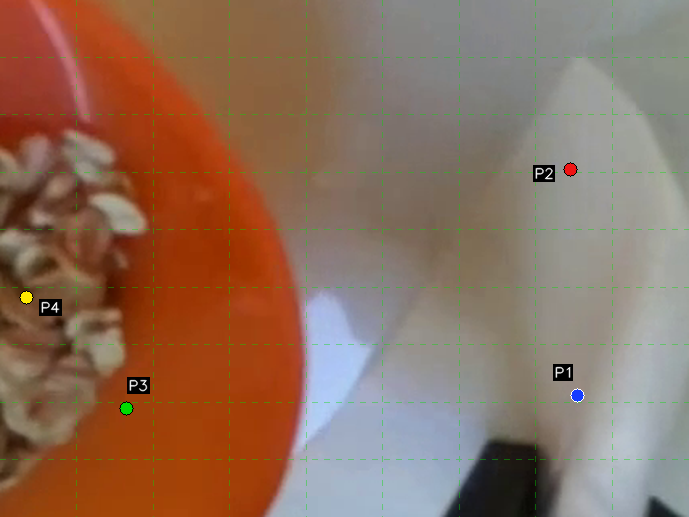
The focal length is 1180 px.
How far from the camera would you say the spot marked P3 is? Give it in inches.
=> 6.1 inches.
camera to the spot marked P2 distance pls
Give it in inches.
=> 5.8 inches.
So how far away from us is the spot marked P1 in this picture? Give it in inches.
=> 5.8 inches.
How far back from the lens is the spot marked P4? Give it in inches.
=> 5.9 inches.
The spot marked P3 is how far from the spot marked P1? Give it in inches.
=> 2.3 inches.
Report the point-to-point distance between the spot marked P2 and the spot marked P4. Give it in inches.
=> 2.8 inches.
